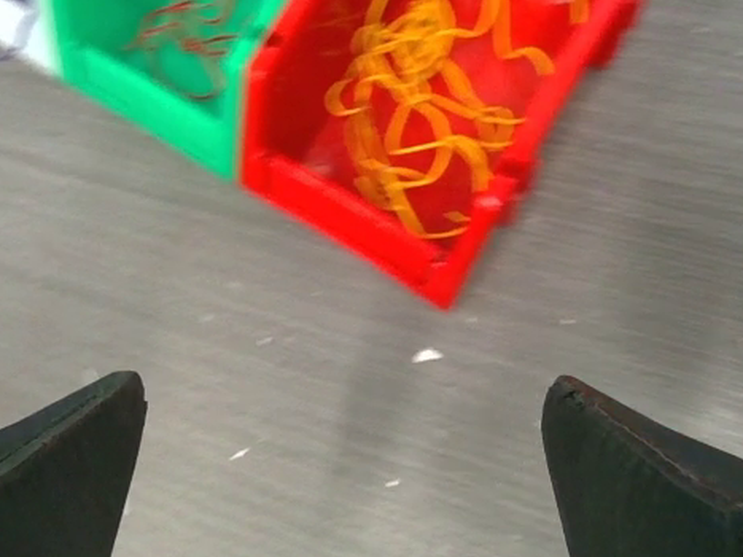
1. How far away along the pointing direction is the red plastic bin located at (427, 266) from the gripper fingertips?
About 4.9 inches
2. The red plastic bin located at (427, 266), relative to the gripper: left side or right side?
Right
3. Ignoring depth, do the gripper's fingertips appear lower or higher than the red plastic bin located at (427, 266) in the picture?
Lower
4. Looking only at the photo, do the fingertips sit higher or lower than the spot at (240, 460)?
Higher
